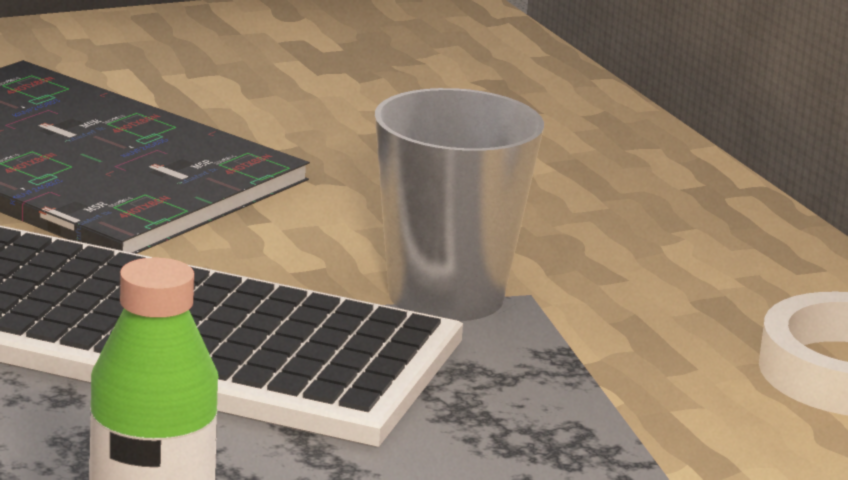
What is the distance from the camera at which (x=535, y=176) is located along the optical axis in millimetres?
1574

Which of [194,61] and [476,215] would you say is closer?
[476,215]

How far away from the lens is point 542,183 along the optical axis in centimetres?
156.4

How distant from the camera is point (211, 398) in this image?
1054 mm

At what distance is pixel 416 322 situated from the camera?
1333 mm

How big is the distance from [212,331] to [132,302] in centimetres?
27.5

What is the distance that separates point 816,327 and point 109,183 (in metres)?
0.422

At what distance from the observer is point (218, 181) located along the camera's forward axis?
4.931 ft

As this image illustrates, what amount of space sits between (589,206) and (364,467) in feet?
1.193

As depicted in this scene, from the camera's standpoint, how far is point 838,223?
1.637m

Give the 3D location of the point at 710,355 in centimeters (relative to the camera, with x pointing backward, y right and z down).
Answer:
(-135.9, 15.4, 6.2)

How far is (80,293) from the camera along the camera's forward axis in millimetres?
1339

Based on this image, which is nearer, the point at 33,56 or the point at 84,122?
the point at 84,122

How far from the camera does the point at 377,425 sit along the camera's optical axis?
4.051 ft

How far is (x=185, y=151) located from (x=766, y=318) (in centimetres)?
39.2

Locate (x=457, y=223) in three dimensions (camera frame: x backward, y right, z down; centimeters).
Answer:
(-134.4, 1.8, -0.9)

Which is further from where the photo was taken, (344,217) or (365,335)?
(344,217)
